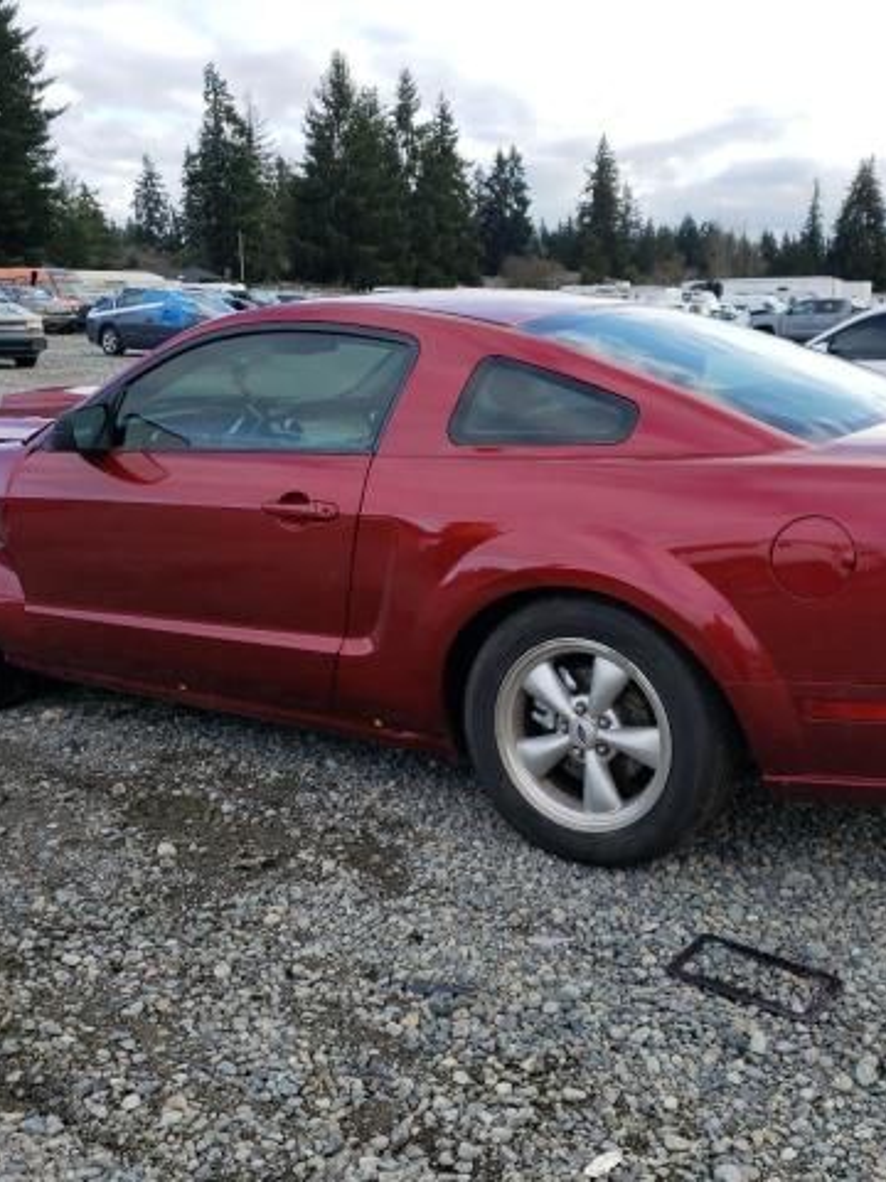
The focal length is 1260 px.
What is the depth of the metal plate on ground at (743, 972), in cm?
277.5
